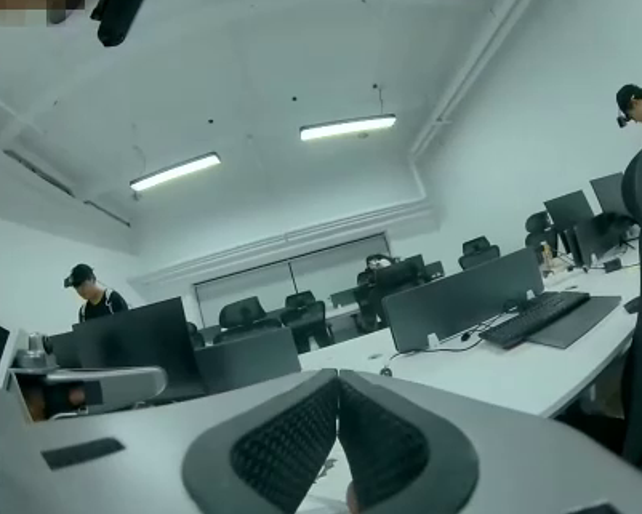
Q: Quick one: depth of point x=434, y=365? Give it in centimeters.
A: 72.2cm.
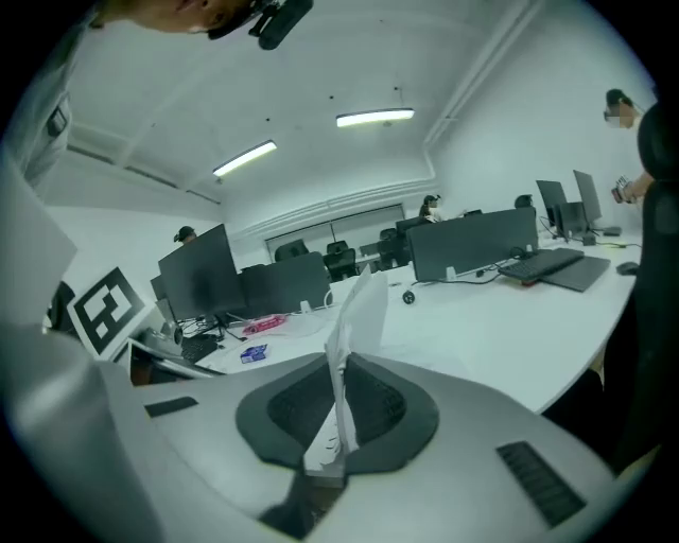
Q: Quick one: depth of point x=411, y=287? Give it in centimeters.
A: 68.2cm.
